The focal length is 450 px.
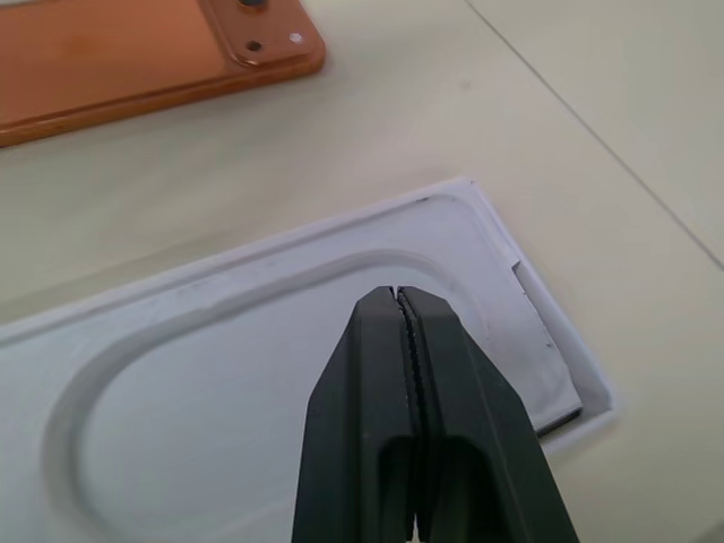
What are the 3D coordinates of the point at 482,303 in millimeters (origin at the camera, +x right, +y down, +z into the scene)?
(39, 10, 138)

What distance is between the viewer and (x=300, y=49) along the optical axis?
217 mm

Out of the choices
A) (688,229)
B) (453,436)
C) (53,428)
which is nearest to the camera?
(453,436)

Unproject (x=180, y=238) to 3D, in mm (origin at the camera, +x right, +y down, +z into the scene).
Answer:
(-64, -12, 163)

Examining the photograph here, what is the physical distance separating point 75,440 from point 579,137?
24.5cm

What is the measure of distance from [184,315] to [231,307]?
0.013 metres

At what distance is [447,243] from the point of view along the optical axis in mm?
150

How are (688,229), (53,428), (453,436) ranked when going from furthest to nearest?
1. (688,229)
2. (53,428)
3. (453,436)

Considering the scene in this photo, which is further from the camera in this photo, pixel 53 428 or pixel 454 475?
pixel 53 428

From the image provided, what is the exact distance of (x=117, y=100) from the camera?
19.4 cm

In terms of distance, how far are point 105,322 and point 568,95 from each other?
0.248 metres

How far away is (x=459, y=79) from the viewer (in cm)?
23.8

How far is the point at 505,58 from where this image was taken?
25.1 centimetres

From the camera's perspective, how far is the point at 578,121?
0.233m

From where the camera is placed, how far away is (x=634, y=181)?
216 mm

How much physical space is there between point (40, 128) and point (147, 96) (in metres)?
0.045

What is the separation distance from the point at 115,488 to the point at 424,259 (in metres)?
0.102

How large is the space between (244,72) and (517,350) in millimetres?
173

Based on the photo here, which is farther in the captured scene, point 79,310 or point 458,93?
point 458,93

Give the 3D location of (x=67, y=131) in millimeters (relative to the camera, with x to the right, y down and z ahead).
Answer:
(-124, -60, 190)

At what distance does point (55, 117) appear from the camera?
18.5cm

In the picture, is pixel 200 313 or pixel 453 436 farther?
pixel 200 313

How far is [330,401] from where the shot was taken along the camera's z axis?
0.065 m
